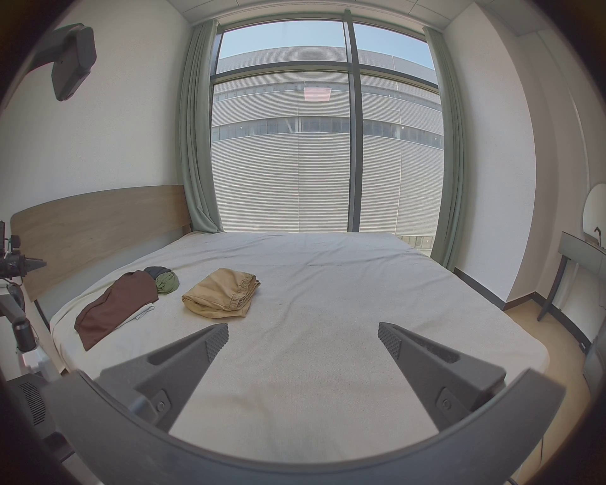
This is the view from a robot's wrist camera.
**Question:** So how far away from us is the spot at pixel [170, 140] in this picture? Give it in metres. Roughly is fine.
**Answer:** 1.10 metres

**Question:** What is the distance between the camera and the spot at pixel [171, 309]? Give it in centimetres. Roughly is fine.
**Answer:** 46 centimetres

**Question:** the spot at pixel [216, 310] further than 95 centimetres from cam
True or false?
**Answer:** False

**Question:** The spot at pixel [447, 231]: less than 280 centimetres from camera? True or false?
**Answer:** True

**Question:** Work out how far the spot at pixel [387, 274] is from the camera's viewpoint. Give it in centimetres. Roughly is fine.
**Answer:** 70 centimetres

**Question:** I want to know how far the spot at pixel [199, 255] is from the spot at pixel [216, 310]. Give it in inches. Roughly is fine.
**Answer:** 23 inches

